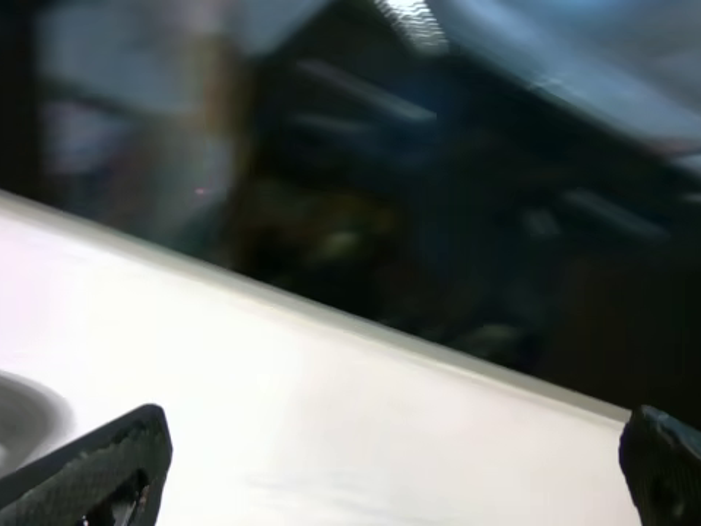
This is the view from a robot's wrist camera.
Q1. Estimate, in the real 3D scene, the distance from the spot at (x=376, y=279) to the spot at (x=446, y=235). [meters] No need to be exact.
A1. Around 0.43 m.

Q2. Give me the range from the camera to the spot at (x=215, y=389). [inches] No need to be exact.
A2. Around 24 in.

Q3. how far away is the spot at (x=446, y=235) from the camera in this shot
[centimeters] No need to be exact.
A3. Around 232 cm.

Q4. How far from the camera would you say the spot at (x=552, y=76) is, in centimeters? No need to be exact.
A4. Around 203 cm.

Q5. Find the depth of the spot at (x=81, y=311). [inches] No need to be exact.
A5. Around 22 in.

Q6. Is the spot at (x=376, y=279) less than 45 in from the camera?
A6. No.

